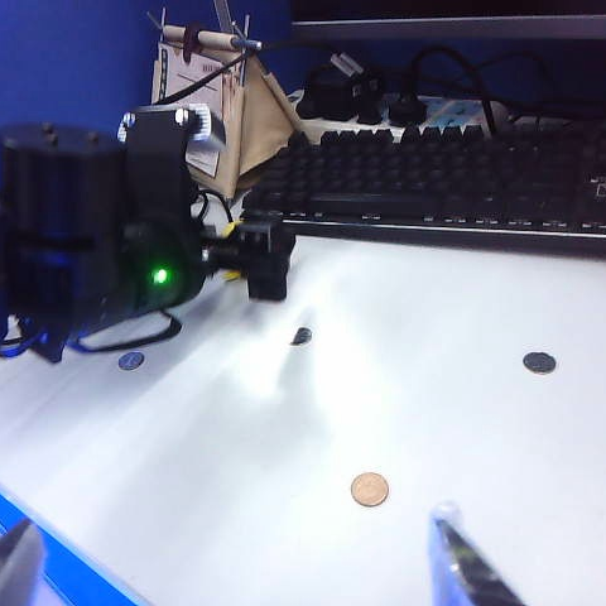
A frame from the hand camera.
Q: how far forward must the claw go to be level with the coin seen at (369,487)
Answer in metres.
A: 0.153 metres.
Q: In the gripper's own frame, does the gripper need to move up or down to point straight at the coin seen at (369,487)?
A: Down.
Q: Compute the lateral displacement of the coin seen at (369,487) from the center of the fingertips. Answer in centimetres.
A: 5.0 centimetres to the right.
